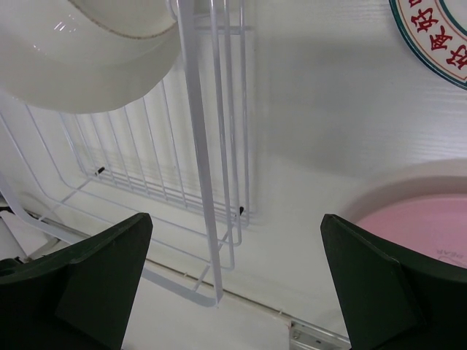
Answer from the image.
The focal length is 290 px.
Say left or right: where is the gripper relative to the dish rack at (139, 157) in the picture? right
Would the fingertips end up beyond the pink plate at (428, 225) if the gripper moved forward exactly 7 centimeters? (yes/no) yes
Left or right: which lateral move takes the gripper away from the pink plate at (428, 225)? left
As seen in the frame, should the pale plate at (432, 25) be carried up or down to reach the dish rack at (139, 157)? down
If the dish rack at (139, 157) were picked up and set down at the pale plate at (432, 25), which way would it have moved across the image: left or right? right
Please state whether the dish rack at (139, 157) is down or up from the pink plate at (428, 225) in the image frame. up
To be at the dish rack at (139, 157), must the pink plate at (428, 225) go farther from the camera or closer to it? farther
